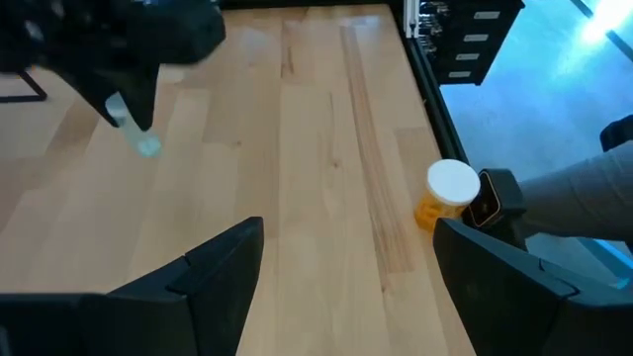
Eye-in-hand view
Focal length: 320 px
Q: Sighting down the gripper, is the white cap seen at 453,182 within 0.05m of that line? (Y/N)
A: N
Q: Along the approach direction, how far must the gripper still advance to reach the white cap seen at 453,182? Roughly is fine.
A: Estimated 0.16m.
